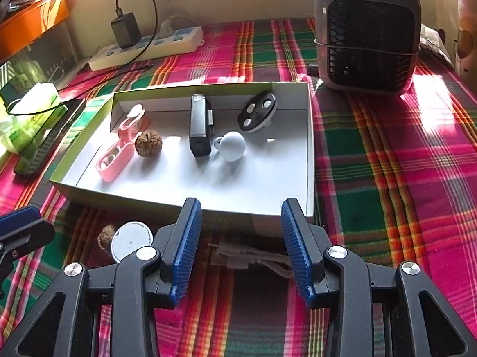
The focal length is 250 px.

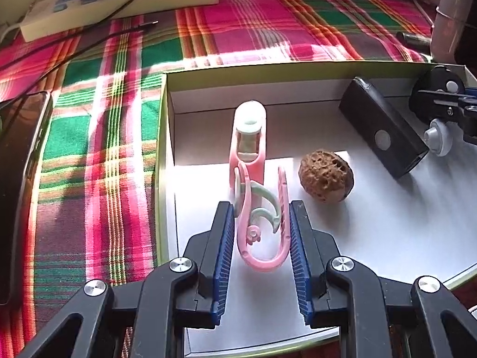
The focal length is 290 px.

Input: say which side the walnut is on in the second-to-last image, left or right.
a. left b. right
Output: a.
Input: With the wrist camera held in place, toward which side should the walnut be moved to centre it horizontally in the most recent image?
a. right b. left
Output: b.
